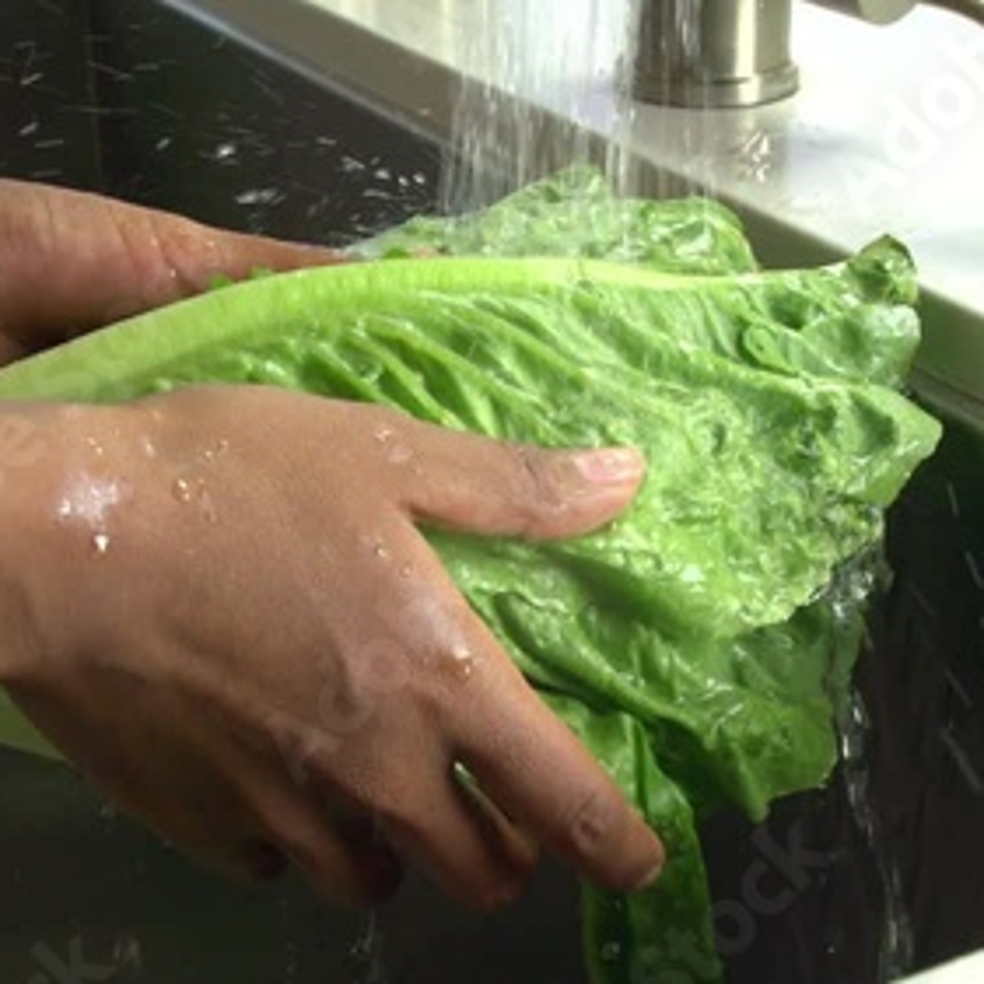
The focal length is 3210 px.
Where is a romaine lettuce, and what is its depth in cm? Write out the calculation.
Position in the image: (709, 516)
Edge pixels: (365, 250), (842, 684)
Apparent size = √((842 - 365)² + (684 - 250)²) = 645 px
Real size ≈ 16.0 cm
Distance = focal length · real size / apparent size = 3210 · 16.0 / 645 = 79.6 cm
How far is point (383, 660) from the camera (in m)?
0.724
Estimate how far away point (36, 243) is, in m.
0.928
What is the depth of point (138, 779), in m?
0.766
